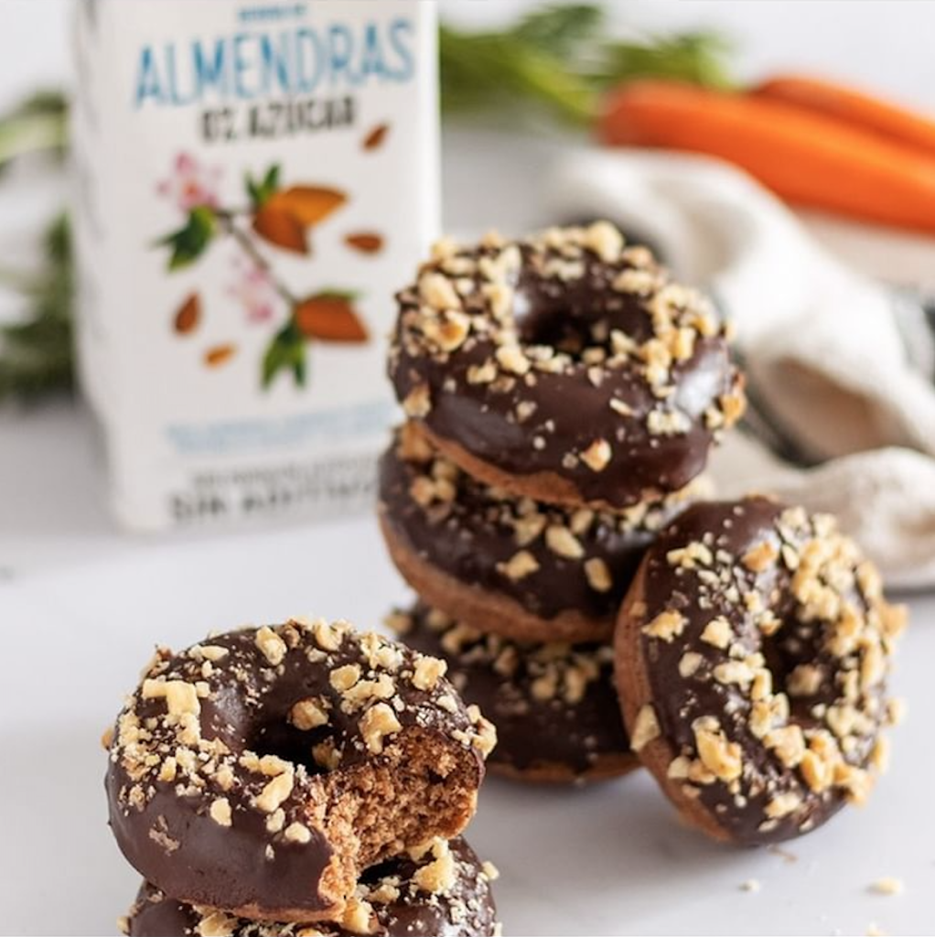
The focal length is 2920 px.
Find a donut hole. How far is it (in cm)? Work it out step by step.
Position in the image: (574, 316)
Edges: (512, 310), (650, 322)
Span in the image = sqrt((650 - 512)^2 + (322 - 310)^2) = 139 px
True span ≈ 2.9 cm
Distance from the camera = focal length * true span / span in the image = 2920 * 2.9 / 139 = 60.9 cm
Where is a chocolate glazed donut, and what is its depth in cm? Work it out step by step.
Position in the image: (289, 766)
Edges: (110, 805), (489, 726)
Span in the image = sqrt((489 - 110)^2 + (805 - 726)^2) = 387 px
True span ≈ 7.1 cm
Distance from the camera = focal length * true span / span in the image = 2920 * 7.1 / 387 = 53.6 cm
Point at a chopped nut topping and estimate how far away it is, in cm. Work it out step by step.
Position in the image: (716, 749)
Edges: (697, 718), (735, 778)
Span in the image = sqrt((735 - 697)^2 + (778 - 718)^2) = 71 px
True span ≈ 1.4 cm
Distance from the camera = focal length * true span / span in the image = 2920 * 1.4 / 71 = 57.6 cm
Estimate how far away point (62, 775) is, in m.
0.609
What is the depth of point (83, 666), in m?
0.643
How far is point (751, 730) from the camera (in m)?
0.570
